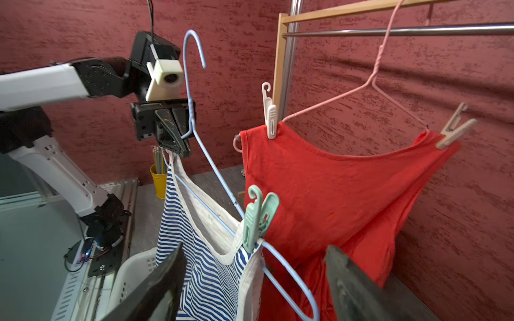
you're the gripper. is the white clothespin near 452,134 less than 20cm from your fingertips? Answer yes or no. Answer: no
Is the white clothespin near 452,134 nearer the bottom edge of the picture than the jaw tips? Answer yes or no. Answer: no
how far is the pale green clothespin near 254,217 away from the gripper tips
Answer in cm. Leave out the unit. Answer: 4.1
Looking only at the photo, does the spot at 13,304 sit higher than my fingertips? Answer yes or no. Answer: no
